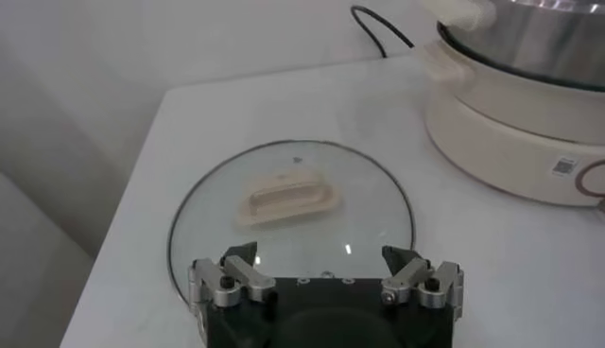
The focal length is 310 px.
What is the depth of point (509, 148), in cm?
33.7
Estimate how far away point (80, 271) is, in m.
0.660
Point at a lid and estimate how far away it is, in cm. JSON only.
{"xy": [301, 196], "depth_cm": 34.1}
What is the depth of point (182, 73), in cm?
60.4
